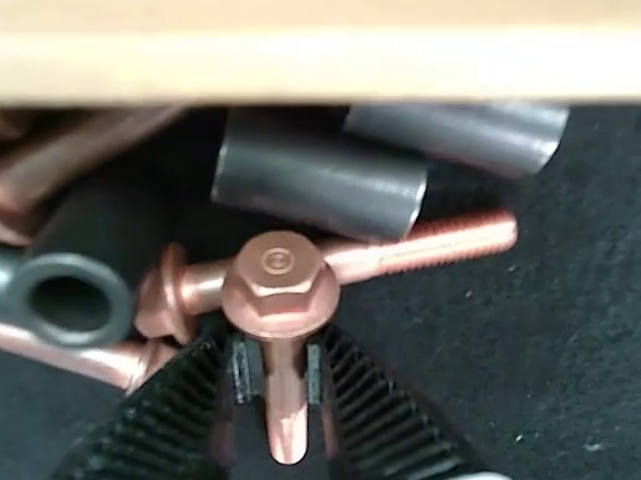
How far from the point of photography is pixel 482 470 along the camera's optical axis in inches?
3.27

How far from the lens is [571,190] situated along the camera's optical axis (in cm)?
11.4

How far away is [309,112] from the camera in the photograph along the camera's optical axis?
110 mm

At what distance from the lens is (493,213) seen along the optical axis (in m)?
0.117

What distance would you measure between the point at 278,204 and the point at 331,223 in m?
0.011

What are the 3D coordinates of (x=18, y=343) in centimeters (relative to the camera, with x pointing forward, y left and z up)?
(12.4, 6.6, -2.3)

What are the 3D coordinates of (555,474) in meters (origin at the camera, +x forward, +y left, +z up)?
(0.150, -0.064, -0.064)

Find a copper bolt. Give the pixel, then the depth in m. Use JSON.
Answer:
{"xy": [279, 289], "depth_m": 0.102}

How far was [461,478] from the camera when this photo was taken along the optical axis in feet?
0.266

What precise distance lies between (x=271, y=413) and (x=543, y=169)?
79 mm

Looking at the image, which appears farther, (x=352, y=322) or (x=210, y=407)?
(x=352, y=322)

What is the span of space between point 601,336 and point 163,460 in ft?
0.327

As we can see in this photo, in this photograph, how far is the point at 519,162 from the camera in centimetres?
10.6

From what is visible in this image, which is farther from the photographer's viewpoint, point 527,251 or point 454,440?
point 527,251

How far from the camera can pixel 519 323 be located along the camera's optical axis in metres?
0.129

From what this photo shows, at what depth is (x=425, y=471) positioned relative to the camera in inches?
3.33

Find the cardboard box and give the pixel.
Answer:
(339, 64)
